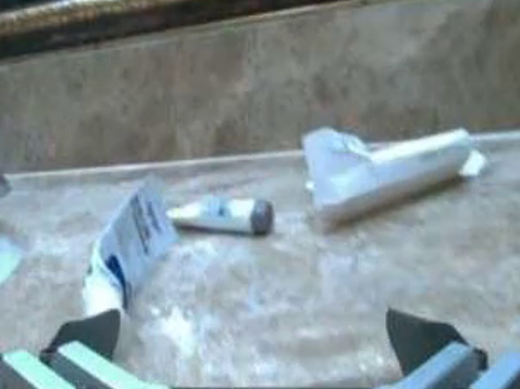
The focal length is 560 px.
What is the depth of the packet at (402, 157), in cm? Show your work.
Physical span ≈ 15.8 cm
Edge pixels: (306, 181), (471, 140)
Span in the image = √((471 - 306)² + (181 - 140)²) = 170 px
Distance from the camera = focal length × physical span / span in the image = 560 × 15.8 / 170 = 52.0 cm
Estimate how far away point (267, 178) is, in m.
0.627
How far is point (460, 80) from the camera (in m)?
0.617
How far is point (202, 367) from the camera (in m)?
0.349
